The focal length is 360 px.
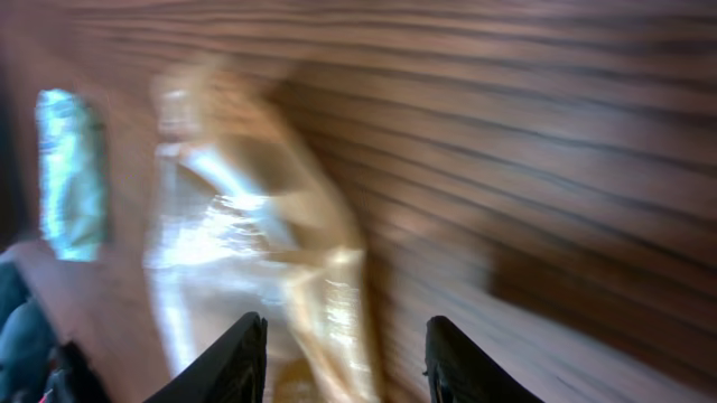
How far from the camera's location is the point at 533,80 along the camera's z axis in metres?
0.09

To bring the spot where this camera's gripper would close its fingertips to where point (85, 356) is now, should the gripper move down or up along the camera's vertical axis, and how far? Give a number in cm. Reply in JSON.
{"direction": "down", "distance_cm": 16.0}

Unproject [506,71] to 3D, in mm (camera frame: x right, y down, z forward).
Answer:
(38, -32, 90)

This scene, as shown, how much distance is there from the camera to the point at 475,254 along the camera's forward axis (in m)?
0.10

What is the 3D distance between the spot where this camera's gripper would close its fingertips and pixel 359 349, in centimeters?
4.7

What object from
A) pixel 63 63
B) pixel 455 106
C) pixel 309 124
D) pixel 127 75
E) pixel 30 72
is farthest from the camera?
pixel 30 72

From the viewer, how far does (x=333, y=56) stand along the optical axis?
122mm

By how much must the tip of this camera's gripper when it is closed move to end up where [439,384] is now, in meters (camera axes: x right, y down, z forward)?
(0.019, 0.007, -0.012)

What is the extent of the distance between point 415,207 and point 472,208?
0.02 meters

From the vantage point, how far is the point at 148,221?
244 millimetres

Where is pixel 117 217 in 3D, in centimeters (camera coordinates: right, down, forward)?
(-18.4, 1.4, 27.9)

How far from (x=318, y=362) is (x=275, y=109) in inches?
4.00

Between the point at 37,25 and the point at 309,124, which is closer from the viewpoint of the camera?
the point at 309,124

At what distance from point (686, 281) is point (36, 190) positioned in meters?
0.57

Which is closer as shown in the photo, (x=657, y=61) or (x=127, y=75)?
(x=657, y=61)

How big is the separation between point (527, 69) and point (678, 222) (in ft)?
0.15

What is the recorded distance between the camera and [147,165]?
0.23m

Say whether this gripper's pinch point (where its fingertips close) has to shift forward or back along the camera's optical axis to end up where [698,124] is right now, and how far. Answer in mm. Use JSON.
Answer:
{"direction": "back", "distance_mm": 24}

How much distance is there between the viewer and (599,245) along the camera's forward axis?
0.09 m

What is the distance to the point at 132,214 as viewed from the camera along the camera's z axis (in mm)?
258

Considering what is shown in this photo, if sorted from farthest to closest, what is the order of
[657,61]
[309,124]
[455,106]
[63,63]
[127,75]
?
[63,63] → [127,75] → [309,124] → [455,106] → [657,61]

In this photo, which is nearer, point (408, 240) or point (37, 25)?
point (408, 240)

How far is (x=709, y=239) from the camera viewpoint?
0.07 metres

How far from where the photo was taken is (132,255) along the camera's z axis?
10.82 inches

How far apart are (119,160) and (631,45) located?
0.936 ft

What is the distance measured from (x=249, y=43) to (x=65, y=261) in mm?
415

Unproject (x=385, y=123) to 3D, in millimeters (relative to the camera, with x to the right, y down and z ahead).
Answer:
(10, -24, 115)
